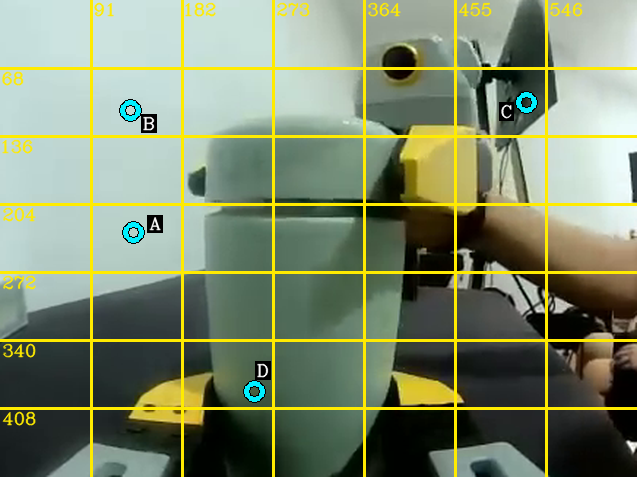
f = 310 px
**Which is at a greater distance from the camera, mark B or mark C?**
mark C

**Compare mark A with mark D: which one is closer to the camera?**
mark D

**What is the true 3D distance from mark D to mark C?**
roughly 832 mm

